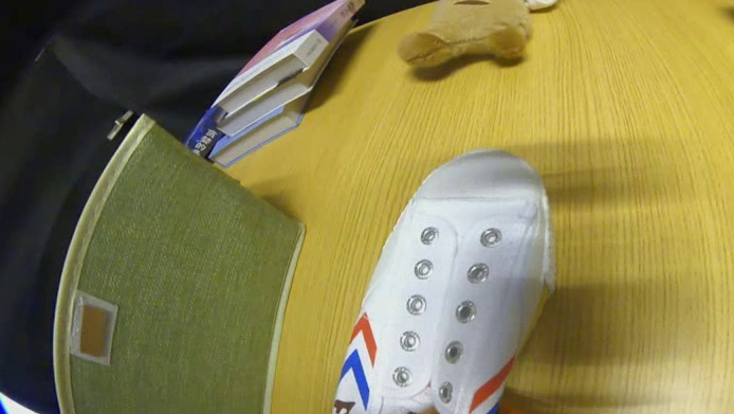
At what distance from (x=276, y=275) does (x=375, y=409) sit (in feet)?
0.552

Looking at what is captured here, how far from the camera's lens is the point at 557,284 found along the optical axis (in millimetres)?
152

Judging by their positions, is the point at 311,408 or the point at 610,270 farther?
the point at 311,408

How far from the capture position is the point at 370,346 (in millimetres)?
142

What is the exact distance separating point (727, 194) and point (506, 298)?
0.156 m

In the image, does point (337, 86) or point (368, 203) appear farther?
point (337, 86)

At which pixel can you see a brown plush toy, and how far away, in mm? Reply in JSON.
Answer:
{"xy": [477, 17], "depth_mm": 266}

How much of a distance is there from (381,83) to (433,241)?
307 millimetres

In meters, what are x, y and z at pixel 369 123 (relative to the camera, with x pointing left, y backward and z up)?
(0.002, -0.348, 0.097)

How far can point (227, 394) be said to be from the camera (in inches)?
8.12

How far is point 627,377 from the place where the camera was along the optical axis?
10.3cm

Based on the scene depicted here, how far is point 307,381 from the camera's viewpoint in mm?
215

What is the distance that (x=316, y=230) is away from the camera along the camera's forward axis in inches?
11.53

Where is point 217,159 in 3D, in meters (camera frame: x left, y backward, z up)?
(0.232, -0.492, 0.090)

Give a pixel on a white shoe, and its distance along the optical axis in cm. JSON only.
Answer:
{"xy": [456, 287], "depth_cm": 13.0}

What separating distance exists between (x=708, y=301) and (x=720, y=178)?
91 millimetres

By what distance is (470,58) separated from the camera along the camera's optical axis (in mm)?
328

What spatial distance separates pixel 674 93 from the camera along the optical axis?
173 millimetres

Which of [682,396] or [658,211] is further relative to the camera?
[658,211]
